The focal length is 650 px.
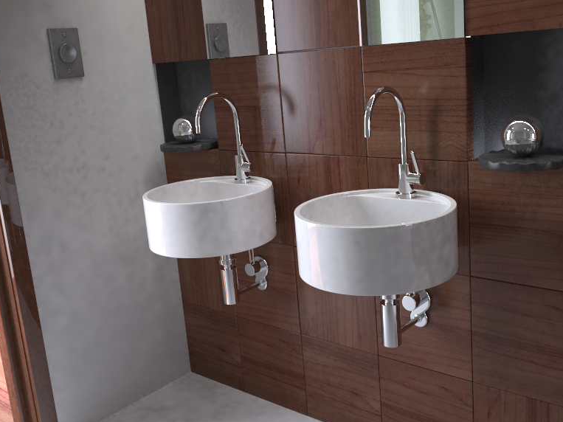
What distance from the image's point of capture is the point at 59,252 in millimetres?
2246

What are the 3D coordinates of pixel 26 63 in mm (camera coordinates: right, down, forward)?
(-817, -474, 2092)

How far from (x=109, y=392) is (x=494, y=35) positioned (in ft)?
5.96

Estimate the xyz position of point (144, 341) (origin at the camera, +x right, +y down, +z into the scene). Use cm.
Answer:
(-53, 51, 256)

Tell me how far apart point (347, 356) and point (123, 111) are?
1.18 metres

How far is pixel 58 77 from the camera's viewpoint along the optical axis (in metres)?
2.17

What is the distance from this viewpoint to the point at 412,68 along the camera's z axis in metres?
1.76

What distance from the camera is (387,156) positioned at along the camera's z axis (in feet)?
6.14

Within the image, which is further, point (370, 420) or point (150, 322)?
point (150, 322)

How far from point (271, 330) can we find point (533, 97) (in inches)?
48.0

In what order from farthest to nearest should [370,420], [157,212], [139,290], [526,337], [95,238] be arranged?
[139,290] > [95,238] > [370,420] > [157,212] > [526,337]

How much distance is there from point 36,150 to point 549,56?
1.57 m

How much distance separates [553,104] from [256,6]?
0.95 meters

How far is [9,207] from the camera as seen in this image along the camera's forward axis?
210 centimetres

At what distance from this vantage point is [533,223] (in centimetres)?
164

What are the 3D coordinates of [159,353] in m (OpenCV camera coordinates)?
(-0.49, 0.57, 2.62)

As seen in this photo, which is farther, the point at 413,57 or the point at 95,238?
the point at 95,238

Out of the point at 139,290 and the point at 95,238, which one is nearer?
the point at 95,238

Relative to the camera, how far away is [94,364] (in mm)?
2396

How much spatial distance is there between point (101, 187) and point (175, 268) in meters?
0.49

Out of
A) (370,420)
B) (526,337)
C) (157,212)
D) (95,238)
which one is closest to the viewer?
(526,337)

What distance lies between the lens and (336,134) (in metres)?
1.97

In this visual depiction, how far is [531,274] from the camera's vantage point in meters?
1.67
